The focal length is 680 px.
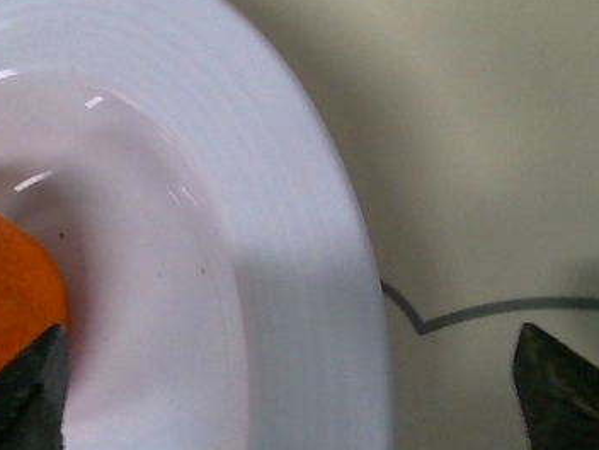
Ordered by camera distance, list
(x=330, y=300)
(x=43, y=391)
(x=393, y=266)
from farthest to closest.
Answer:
(x=393, y=266), (x=330, y=300), (x=43, y=391)

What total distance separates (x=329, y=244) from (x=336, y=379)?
2.4 centimetres

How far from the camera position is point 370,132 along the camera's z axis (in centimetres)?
15.7

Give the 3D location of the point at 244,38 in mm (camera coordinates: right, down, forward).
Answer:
(-12, -40, 145)

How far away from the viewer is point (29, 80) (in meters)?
0.19

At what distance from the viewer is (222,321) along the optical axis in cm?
16.8

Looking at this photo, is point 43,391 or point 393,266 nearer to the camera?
point 43,391

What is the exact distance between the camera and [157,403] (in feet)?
0.57

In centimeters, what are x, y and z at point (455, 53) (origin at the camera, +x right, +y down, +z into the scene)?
(3.4, -3.7, 15.0)

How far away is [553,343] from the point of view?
0.10m

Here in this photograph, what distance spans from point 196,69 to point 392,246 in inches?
2.34

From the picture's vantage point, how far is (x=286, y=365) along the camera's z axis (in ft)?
0.43

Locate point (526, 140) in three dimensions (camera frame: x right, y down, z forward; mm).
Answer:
(45, -17, 140)

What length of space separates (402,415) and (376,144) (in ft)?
0.19

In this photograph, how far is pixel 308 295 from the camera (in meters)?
0.13

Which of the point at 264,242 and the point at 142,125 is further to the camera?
the point at 142,125

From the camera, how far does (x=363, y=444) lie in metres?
0.12

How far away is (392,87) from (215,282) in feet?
0.21

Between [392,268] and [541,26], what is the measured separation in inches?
2.30

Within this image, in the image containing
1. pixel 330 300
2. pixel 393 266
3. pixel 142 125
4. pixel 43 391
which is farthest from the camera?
pixel 142 125

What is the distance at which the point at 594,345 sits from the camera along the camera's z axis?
5.07 inches

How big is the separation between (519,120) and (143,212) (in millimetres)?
100

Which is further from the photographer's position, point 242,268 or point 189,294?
point 189,294
